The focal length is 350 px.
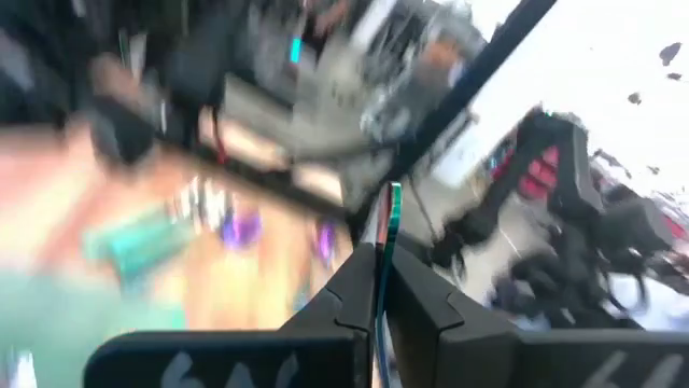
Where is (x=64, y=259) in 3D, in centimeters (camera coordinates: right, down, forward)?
(-27.9, 6.1, 33.9)

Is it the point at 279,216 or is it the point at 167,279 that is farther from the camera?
the point at 279,216

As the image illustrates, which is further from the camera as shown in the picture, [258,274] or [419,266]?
[258,274]

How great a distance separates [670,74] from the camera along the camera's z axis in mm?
3086

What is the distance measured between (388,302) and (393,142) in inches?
20.67

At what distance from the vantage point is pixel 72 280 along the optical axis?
32.9cm

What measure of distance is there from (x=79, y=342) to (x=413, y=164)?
50.8cm

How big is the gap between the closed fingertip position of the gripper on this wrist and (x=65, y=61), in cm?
23.4

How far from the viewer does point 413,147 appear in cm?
60.3

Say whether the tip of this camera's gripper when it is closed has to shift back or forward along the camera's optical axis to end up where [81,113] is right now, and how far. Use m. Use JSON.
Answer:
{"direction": "forward", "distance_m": 0.105}

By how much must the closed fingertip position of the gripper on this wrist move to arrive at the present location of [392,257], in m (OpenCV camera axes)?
(0.001, -0.004, -0.019)

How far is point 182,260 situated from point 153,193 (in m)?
0.115

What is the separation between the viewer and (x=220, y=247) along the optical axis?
468 millimetres

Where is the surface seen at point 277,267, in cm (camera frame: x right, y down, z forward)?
(-10.1, 10.2, 50.3)

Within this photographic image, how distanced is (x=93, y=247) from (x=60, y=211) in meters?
0.057

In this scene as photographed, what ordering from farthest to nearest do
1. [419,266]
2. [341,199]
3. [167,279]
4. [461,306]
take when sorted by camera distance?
[341,199] > [167,279] > [419,266] > [461,306]

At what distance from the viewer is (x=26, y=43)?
0.204 meters

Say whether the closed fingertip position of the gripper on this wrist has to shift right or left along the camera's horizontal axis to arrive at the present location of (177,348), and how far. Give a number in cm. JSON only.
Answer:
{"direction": "left", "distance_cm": 2.7}

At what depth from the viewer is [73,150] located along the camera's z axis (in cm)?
44.4

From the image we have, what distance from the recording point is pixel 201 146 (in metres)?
0.587

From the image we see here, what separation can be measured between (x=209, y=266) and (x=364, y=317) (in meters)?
0.418

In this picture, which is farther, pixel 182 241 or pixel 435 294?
pixel 182 241

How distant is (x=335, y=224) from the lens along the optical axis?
0.677m

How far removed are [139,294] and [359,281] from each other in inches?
14.32

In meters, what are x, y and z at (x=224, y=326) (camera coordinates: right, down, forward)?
(-0.137, 0.144, 0.387)

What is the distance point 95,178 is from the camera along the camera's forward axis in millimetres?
434

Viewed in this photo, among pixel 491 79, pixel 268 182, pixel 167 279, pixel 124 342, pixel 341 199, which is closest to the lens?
pixel 124 342
